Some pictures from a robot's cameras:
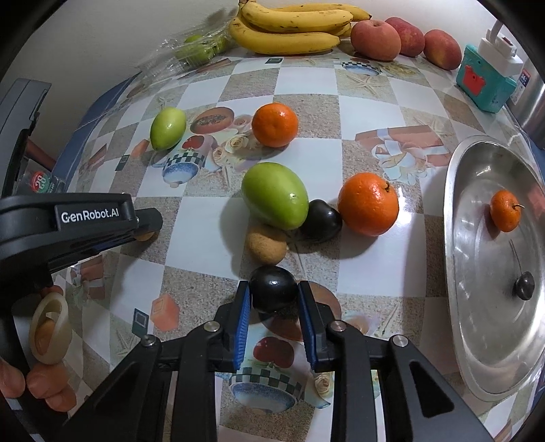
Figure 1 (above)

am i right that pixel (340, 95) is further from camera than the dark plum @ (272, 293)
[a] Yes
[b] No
a

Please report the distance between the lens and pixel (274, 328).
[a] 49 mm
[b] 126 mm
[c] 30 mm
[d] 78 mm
b

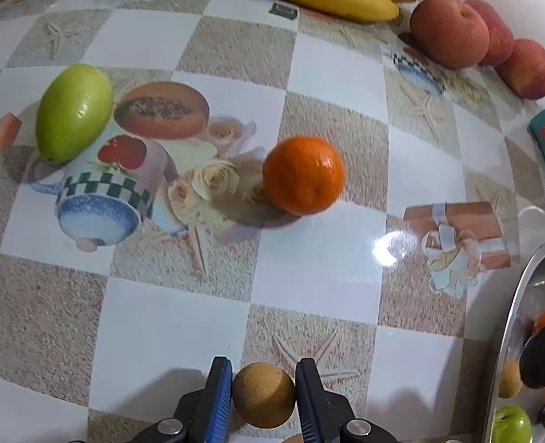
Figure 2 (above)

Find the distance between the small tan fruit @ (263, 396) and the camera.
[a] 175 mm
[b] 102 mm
b

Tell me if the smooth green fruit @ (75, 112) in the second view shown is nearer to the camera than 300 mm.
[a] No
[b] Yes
b

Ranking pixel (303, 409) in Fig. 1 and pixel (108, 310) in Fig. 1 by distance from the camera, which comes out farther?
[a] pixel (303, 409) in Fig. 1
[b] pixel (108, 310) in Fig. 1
b

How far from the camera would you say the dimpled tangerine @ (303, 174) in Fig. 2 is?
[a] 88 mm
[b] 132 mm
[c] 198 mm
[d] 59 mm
b

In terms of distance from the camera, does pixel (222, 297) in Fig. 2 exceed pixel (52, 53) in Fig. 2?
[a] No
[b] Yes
a

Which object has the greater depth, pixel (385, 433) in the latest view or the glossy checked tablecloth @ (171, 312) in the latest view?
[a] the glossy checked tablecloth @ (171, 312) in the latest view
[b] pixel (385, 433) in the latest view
a

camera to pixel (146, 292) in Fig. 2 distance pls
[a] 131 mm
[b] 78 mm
a

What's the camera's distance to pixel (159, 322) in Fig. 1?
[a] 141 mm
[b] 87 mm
a

